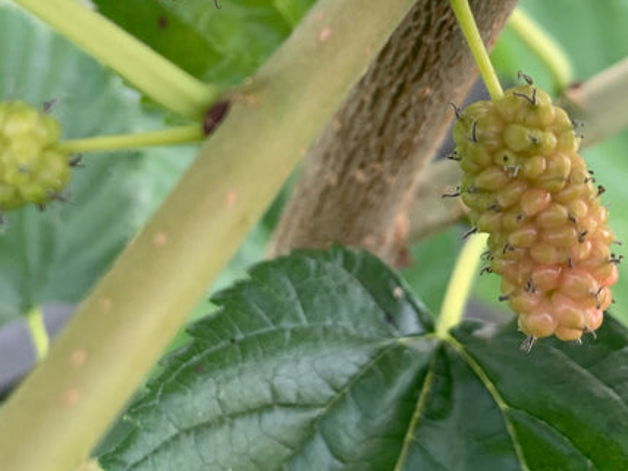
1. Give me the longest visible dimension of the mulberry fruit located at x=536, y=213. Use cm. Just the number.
2.4
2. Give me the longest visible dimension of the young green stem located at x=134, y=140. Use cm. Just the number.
1.3
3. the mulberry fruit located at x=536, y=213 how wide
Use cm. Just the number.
1.2
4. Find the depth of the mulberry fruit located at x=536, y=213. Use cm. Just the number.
13.2
